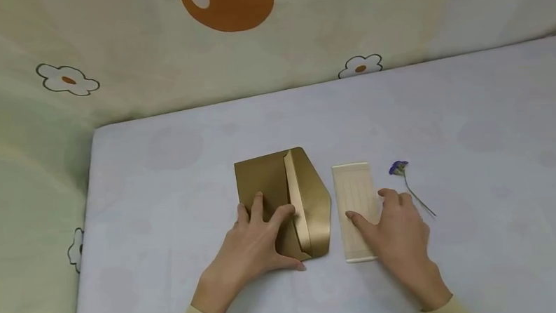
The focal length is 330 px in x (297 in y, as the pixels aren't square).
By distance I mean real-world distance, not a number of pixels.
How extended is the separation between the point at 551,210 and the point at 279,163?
1.448 ft

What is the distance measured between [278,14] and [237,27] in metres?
0.067

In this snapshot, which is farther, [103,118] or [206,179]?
[103,118]

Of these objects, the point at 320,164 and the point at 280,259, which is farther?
the point at 320,164

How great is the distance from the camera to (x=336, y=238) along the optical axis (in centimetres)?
51.6

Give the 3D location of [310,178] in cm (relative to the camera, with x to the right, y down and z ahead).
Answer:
(5.7, 4.4, 56.5)

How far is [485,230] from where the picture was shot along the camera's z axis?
18.21 inches

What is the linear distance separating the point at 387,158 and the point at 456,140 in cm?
12.6

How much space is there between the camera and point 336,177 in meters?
0.564

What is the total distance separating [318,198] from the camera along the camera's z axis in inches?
21.44

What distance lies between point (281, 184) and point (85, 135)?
1.406 ft

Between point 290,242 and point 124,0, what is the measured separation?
1.476 feet

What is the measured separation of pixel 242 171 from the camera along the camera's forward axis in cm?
60.6

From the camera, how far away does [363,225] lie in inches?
17.87

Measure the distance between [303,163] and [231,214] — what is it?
162 mm

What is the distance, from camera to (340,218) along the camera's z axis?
529 millimetres

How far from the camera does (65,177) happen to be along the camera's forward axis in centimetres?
62.7

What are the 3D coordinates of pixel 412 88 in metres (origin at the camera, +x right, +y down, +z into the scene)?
(0.260, -0.144, 0.628)

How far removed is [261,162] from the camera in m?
0.602

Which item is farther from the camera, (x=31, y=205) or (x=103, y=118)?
(x=103, y=118)

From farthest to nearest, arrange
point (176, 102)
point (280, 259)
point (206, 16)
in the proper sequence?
point (176, 102) → point (206, 16) → point (280, 259)

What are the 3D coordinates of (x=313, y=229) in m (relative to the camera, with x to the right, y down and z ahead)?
(0.060, 0.135, 0.528)

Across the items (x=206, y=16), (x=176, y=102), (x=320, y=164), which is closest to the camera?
(x=206, y=16)
